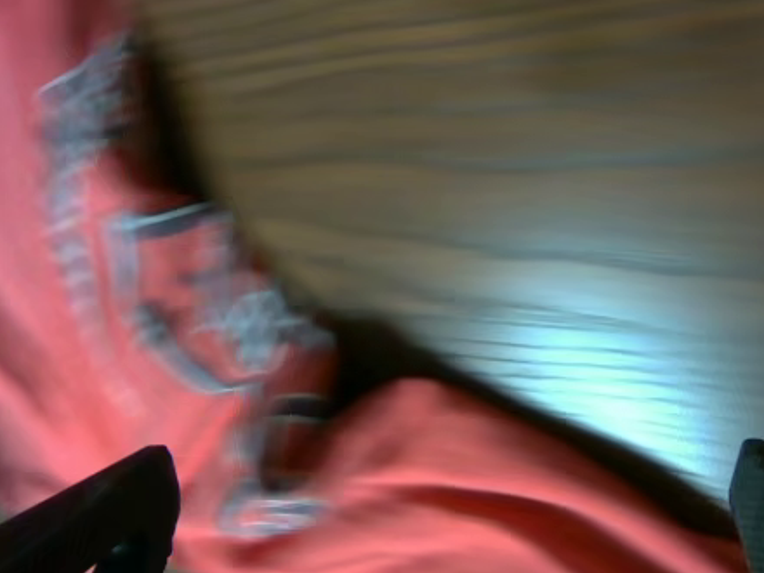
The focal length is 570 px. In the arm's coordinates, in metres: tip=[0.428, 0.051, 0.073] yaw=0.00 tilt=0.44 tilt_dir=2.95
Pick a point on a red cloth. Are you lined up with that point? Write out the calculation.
Red cloth: pixel (113, 337)
Where the gripper would land: (572, 313)
Error right in the picture ≈ -0.188 m
Error up in the picture ≈ -0.039 m
Picture right, in the arm's axes = (cos(yaw), sin(yaw)) = (cos(0.00), sin(0.00)) = (1.000, 0.000)
Picture up, in the arm's axes = (-sin(yaw), cos(yaw)) = (0.000, 1.000)
Move = error right × picture right + error up × picture up = -0.188 × (1.000, 0.000) + (-0.039) × (0.000, 1.000) = (-0.188, -0.039) m
Target = tip + move = (0.428, 0.051) + (-0.188, -0.039) = (0.240, 0.012) m
Length of the move = √((-0.188)² + (-0.039)²) = 0.192 m
Lined up (within 0.02 m)? 0.192 ≥ 0.02, so no
